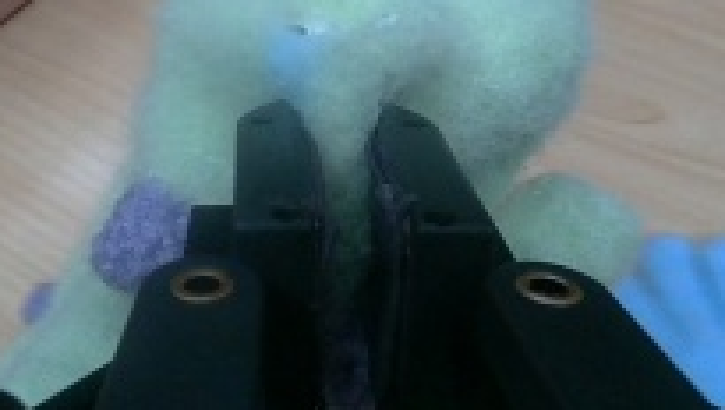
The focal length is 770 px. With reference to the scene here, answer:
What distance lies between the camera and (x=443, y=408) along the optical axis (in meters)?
0.080

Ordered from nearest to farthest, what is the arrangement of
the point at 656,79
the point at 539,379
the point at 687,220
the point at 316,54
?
1. the point at 539,379
2. the point at 316,54
3. the point at 687,220
4. the point at 656,79

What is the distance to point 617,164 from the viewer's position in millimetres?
273

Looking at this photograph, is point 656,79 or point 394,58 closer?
point 394,58

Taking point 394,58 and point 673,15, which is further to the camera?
point 673,15

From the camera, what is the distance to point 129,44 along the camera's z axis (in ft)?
0.933

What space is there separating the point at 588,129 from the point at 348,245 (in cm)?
20.9

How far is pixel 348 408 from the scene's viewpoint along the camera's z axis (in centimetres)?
8.8

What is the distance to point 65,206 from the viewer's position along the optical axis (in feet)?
0.801

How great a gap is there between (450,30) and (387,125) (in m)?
0.015

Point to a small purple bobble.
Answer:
(143, 227)

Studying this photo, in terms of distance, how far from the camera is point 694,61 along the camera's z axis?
30.1cm

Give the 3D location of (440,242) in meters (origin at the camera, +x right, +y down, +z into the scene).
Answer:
(0.007, 0.003, 0.072)

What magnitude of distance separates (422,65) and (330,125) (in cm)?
1.3

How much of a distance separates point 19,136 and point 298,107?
0.660ft

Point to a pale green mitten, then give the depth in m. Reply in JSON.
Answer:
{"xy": [369, 30], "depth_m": 0.090}

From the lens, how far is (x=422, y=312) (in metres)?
0.075

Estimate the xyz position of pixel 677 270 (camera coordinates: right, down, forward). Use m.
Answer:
(0.092, 0.019, 0.246)

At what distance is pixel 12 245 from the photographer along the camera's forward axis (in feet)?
0.772
